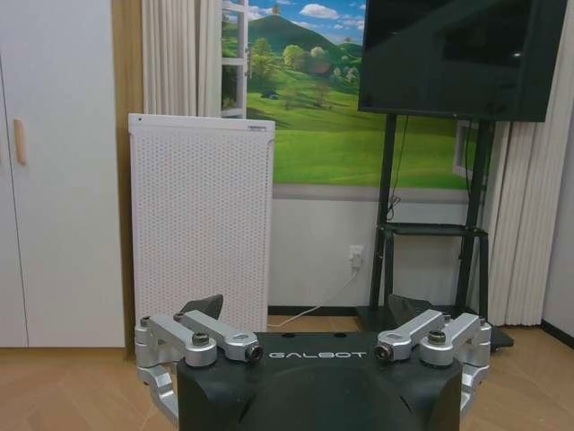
Let me check the distance from the appliance at x=199, y=220 to the spot at x=91, y=258. Round it. Say it as you would aloud. Forty-seven centimetres
What's the camera's distance to the appliance at x=199, y=220? Round it. Say it as you would aloud. One hundred thirty-nine centimetres
is the spot at x=466, y=210 more distant from the lens than the spot at x=123, y=347
Answer yes or no. Yes
Which of the spot at x=387, y=129 and the spot at x=488, y=409 is at the greater distance from the camera? The spot at x=387, y=129
How far does the spot at x=62, y=77 lie from the point of view of this shot? Round it. Say it as you would aloud. One hundred twenty-nine centimetres
What's the range from the camera to the spot at x=91, y=258? Round it. Say it as you would aloud. One hundred forty-two centimetres
What is the distance between the camera and the spot at x=11, y=277? Round it. Say it as you would aloud. One hundred forty centimetres
